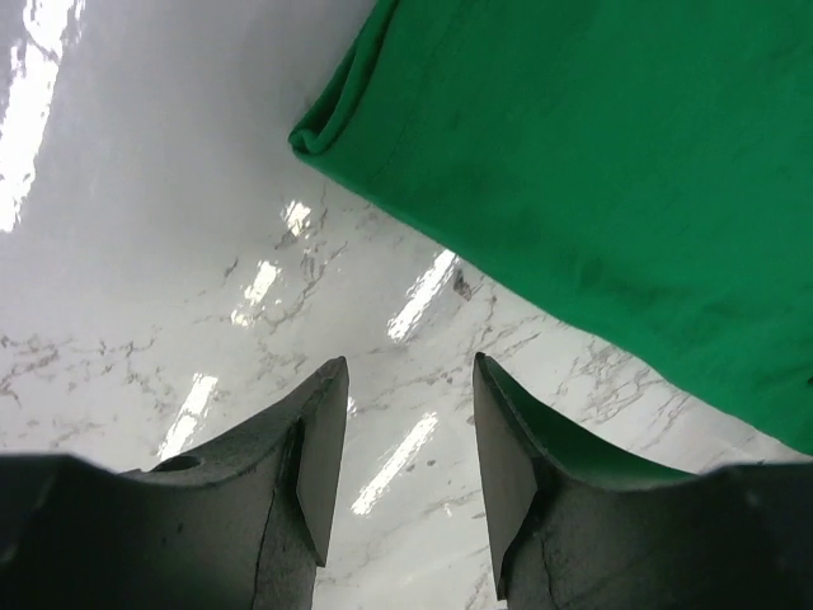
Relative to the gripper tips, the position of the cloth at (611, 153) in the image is higher.
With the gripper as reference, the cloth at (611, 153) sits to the right.
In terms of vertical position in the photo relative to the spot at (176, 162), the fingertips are further down.
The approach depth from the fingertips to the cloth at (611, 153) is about 0.075 metres.
